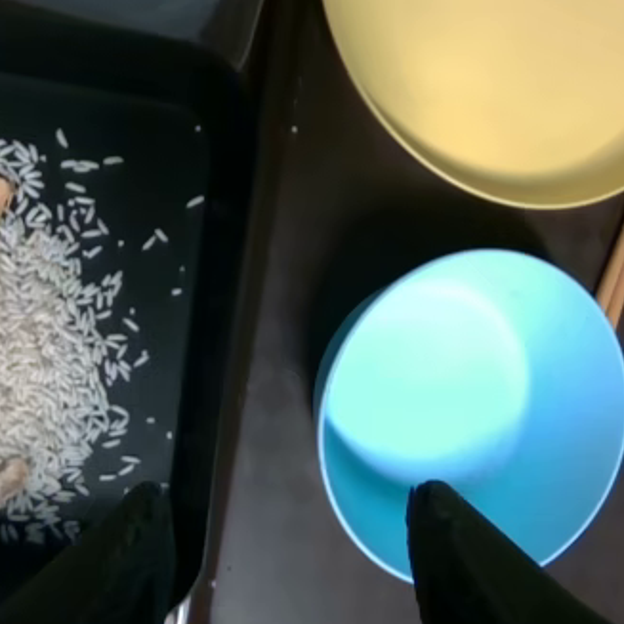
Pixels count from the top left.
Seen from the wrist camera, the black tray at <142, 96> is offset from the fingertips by 5 cm left.
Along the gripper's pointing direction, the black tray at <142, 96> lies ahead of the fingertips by 16 cm.
